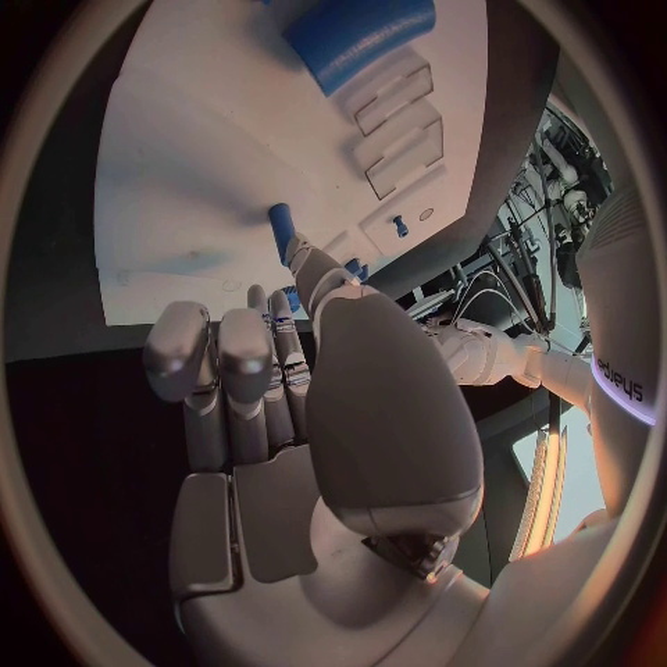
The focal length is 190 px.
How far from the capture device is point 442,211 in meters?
0.233

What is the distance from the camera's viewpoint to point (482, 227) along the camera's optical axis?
348 millimetres

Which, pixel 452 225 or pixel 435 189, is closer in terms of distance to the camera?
pixel 435 189

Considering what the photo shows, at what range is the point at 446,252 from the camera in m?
0.424

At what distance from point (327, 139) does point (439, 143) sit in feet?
0.295

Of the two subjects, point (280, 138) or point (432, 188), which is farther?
point (432, 188)

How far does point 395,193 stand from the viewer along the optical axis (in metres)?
0.171

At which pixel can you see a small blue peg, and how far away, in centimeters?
(282, 224), 12.6 centimeters

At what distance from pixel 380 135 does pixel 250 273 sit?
16.6 cm

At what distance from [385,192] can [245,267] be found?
0.494ft

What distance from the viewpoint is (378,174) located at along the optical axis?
0.123 meters

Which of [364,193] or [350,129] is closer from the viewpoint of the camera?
[350,129]

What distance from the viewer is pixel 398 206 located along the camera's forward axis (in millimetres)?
185

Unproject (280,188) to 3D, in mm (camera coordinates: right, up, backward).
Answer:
(-37, 88, -124)

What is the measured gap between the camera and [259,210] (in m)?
0.133

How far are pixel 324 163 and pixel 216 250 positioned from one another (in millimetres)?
110

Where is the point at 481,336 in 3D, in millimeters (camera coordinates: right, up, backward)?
(306, -6, -302)

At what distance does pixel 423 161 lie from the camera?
0.120 meters
